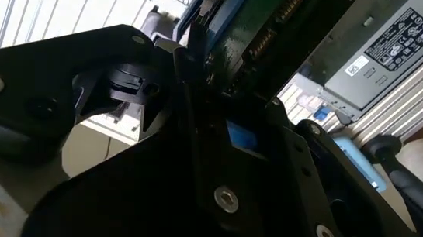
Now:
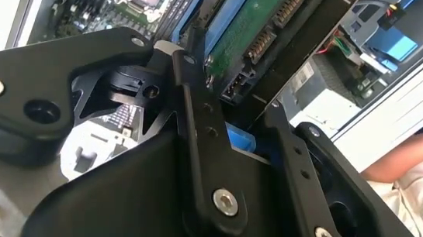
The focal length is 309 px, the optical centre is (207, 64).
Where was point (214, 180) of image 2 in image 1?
on the gripper
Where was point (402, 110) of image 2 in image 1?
out of view
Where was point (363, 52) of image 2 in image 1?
out of view
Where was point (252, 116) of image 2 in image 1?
moved
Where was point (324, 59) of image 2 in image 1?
out of view
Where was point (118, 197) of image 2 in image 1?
on the gripper
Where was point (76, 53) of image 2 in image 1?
on the gripper
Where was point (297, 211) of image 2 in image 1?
on the gripper
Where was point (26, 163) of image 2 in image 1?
on the gripper
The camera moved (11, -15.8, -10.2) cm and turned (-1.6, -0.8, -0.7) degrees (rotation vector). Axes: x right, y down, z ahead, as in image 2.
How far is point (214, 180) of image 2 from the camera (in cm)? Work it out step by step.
Same point in image 1: it moves with the camera, so can't triangulate
Depth ≈ 7.0 cm
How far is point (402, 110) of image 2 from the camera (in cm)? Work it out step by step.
Same point in image 1: out of view, so can't triangulate
Depth ≈ 39.2 cm
